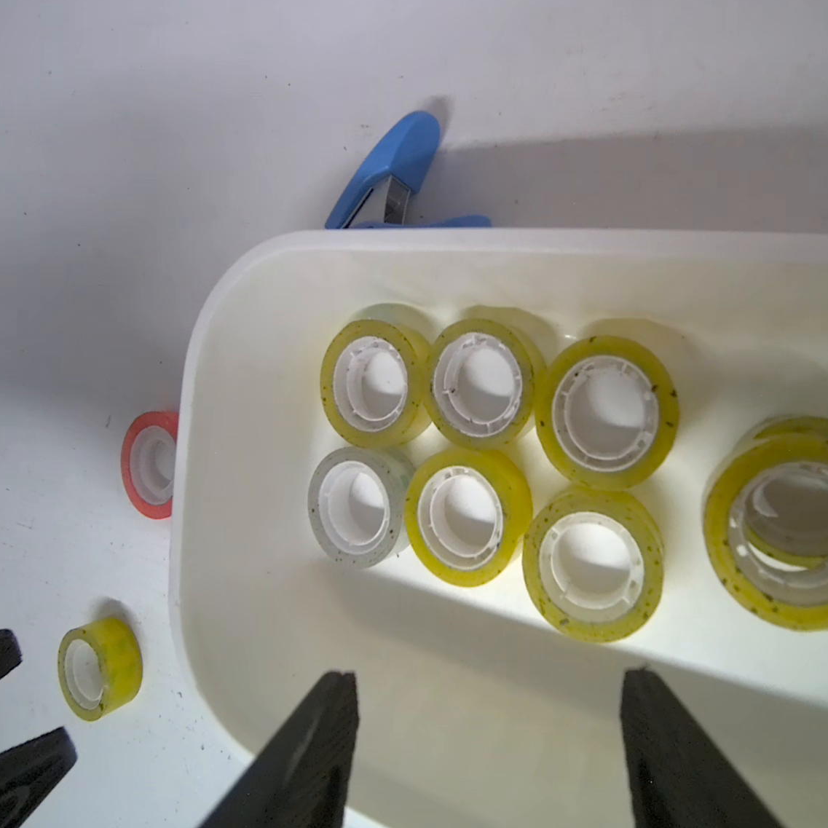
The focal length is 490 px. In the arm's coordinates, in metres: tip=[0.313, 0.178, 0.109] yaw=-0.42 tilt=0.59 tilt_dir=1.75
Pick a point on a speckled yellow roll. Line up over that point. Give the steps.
Speckled yellow roll: pixel (470, 491)
Where the gripper would land: (575, 566)
Gap right in the picture ≈ -0.044 m
Gap up in the picture ≈ 0.023 m
Picture right, in the arm's axes = (cos(yaw), sin(yaw)) = (cos(-0.42), sin(-0.42)) = (0.913, -0.408)
Picture up, in the arm's axes = (-sin(yaw), cos(yaw)) = (0.408, 0.913)
Move = gap right × picture right + gap up × picture up = -0.044 × (0.913, -0.408) + 0.023 × (0.408, 0.913) = (-0.031, 0.039) m
Target = tip + move = (0.313, 0.178) + (-0.031, 0.039) = (0.282, 0.217) m
Distance to move = √((-0.031)² + 0.039²) = 0.050 m
Already lined up (within 0.02 m)? 0.050 ≥ 0.02, so no
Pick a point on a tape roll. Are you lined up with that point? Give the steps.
Tape roll: pixel (592, 553)
Where the gripper would land: (575, 566)
Gap right in the picture ≈ 0.005 m
Gap up in the picture ≈ 0.004 m
Picture right, in the arm's axes = (cos(yaw), sin(yaw)) = (cos(-0.42), sin(-0.42)) = (0.913, -0.408)
Picture up, in the arm's axes = (-sin(yaw), cos(yaw)) = (0.408, 0.913)
Move = gap right × picture right + gap up × picture up = 0.005 × (0.913, -0.408) + 0.004 × (0.408, 0.913) = (0.006, 0.002) m
Target = tip + move = (0.313, 0.178) + (0.006, 0.002) = (0.319, 0.180) m
Distance to move = √(0.006² + 0.002²) = 0.006 m
Lined up (within 0.02 m)? 0.006 < 0.02, so yes
